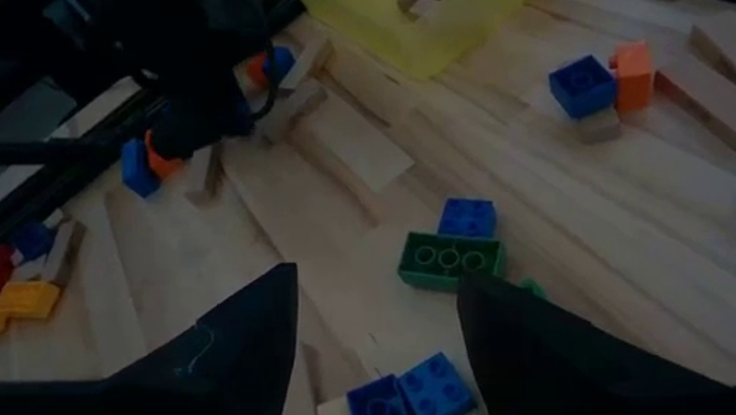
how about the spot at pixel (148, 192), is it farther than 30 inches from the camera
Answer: no
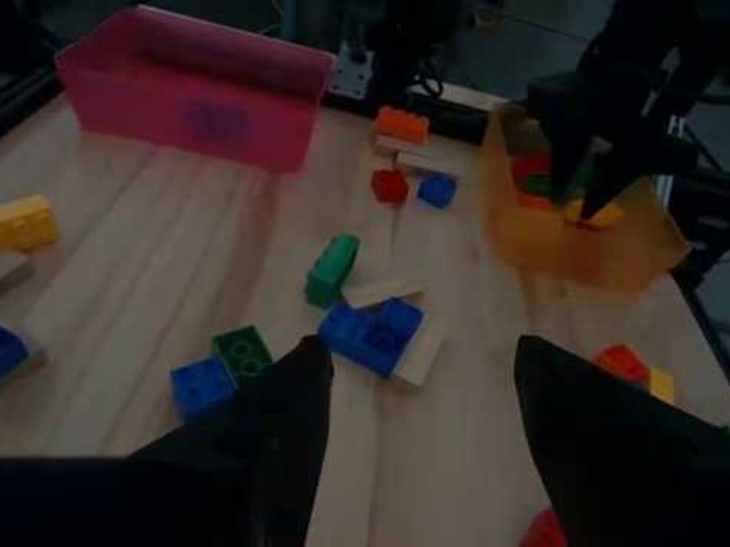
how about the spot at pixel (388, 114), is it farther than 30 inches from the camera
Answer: no
